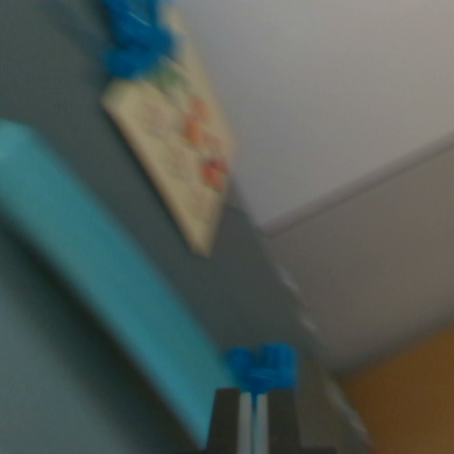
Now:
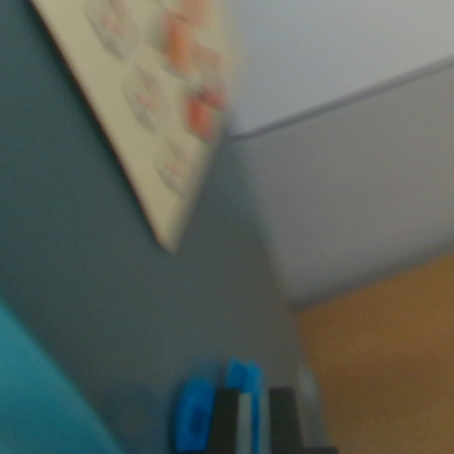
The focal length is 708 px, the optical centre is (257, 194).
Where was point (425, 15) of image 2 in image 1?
[439, 99]
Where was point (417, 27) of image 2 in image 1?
[434, 109]
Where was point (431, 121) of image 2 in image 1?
out of view
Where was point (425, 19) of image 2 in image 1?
[440, 102]
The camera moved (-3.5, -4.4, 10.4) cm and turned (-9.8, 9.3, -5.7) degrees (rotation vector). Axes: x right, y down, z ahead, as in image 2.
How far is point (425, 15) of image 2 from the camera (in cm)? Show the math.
Match in image 1: (439, 99)
Lens distortion: small
Without the rotation = (439, 99) rotated by (9.8, -9.3, 5.7) degrees = (339, -10)
Disparity in x = 339 − 425 = -86 px
Pixels from centre = 339 − 257 = 82 px
Depth = (focal length × move right − pixels from centre × move ahead) ÷ disparity = (708 × (-3.5) − 82 × 10.4) ÷ (-86) = (-2478 − 852.8) ÷ (-86) = -3330.8 ÷ (-86) = 38.7 cm
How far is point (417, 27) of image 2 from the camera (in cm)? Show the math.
Match in image 1: (434, 109)
Lens distortion: small
Without the rotation = (434, 109) rotated by (9.8, -9.3, 5.7) degrees = (333, -1)
Disparity in x = 333 − 417 = -84 px
Pixels from centre = 333 − 257 = 76 px
Depth = (focal length × move right − pixels from centre × move ahead) ÷ disparity = (708 × (-3.5) − 76 × 10.4) ÷ (-84) = (-2478 − 790.4) ÷ (-84) = -3268.4 ÷ (-84) = 38.9 cm
